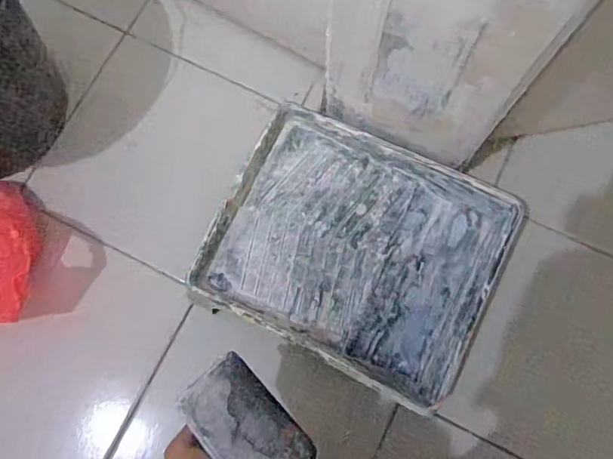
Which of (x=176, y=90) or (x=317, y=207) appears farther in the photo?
(x=176, y=90)

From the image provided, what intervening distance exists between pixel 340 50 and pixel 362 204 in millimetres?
195

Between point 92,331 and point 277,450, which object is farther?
point 92,331

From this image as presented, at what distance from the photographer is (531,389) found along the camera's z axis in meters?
0.70

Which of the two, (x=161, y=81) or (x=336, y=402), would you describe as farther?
(x=161, y=81)

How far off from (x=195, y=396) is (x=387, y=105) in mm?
382

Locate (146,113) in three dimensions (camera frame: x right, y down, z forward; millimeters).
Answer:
(-239, -173, 716)

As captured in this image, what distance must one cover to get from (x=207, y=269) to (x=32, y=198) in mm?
255

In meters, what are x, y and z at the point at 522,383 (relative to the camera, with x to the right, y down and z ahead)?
(0.320, 0.228, 0.707)

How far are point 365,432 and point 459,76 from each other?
17.22 inches

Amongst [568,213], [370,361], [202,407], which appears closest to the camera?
[202,407]

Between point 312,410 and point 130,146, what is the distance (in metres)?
0.46

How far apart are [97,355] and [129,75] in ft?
1.35

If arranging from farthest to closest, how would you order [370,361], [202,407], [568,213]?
[568,213] > [370,361] > [202,407]

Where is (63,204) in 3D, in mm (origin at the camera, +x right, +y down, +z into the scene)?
(-341, -35, 669)

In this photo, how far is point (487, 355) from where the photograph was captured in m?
0.61

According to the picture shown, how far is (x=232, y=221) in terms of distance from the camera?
62.1 centimetres

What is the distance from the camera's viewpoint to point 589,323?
0.67 m

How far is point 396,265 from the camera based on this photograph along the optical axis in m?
0.63

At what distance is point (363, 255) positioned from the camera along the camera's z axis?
62.0 cm

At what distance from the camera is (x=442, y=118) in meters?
0.53

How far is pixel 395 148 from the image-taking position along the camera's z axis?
59.5 cm

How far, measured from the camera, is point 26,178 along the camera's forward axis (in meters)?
0.66
